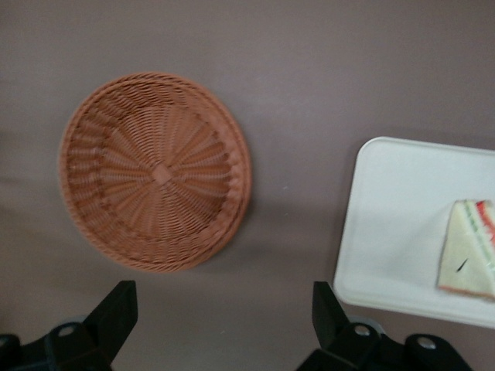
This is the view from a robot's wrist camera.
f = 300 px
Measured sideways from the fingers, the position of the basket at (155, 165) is 0.13 m to the left.
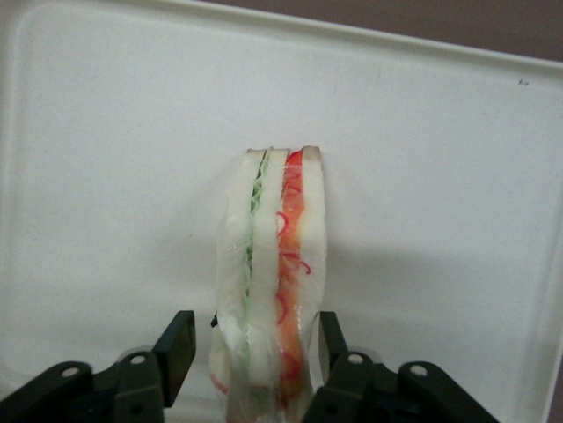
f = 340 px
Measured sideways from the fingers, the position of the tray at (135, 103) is 0.08 m to the left.
